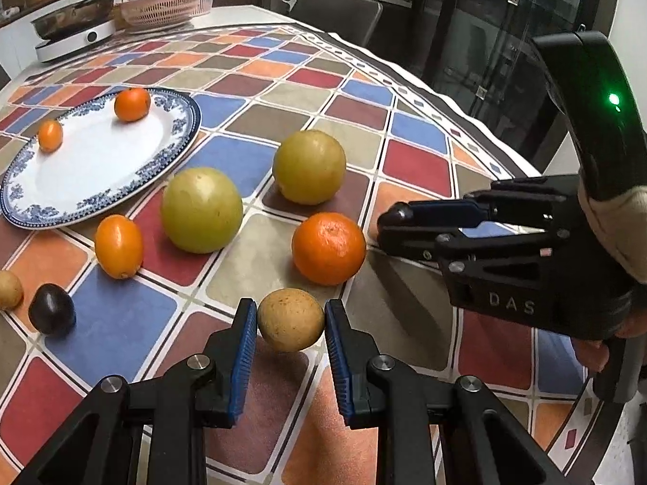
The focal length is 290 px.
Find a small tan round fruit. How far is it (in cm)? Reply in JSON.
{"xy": [290, 319], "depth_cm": 10.8}
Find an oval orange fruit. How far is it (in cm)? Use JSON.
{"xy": [118, 245], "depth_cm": 13.9}
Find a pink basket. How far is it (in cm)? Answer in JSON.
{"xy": [162, 5], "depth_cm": 50.5}
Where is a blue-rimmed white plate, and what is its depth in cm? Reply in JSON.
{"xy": [102, 166], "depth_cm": 21.2}
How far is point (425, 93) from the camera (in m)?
0.389
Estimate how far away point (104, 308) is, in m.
0.140
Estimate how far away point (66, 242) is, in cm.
16.4
